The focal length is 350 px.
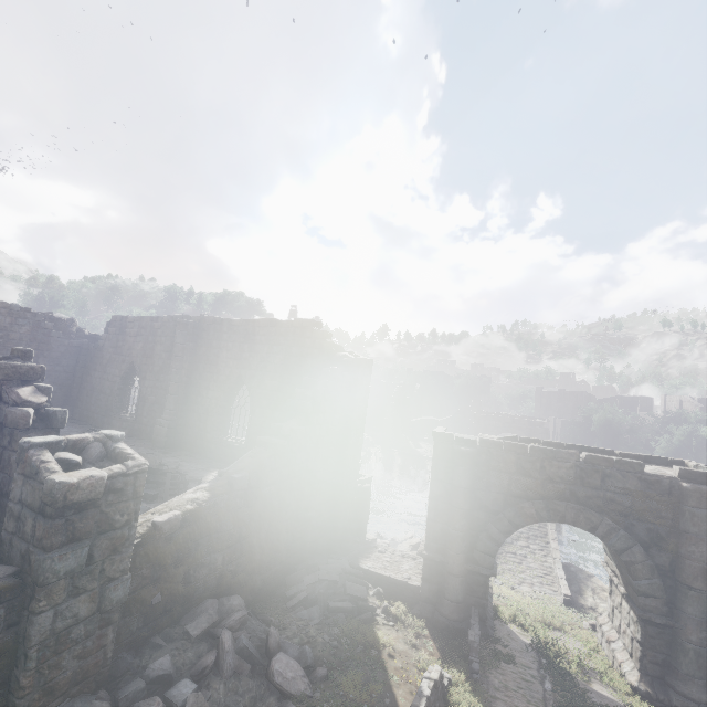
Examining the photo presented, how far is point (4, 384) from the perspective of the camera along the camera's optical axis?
7.02 meters

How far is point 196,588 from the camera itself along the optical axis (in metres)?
7.98

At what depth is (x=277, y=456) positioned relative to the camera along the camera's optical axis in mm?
10430

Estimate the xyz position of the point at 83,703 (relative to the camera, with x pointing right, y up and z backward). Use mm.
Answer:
(-4223, -5467, -5527)

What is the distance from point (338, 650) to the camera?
847 cm

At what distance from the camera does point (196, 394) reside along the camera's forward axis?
18125 mm

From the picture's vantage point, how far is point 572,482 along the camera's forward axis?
997cm

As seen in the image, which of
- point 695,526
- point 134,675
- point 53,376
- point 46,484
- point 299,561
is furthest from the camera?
point 53,376

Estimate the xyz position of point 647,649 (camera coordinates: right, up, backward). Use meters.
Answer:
(7.51, -7.54, -9.02)

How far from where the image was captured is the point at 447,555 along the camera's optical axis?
1070 centimetres

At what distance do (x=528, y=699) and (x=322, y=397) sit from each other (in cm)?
904

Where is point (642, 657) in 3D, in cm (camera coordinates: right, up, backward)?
(739, -778, -904)

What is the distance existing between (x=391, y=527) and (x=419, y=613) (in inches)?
584

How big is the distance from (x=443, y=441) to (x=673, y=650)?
7267 millimetres

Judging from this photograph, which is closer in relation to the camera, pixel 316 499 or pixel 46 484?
pixel 46 484

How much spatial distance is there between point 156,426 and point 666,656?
20.5m

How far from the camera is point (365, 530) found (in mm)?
15922

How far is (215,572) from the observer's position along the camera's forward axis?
849 cm

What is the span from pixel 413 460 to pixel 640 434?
980 inches

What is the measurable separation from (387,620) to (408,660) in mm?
1545

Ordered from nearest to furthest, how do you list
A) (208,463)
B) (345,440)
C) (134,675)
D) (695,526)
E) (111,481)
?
(111,481) → (134,675) → (695,526) → (345,440) → (208,463)

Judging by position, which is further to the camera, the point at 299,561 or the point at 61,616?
the point at 299,561

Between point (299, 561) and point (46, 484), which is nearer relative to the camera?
point (46, 484)
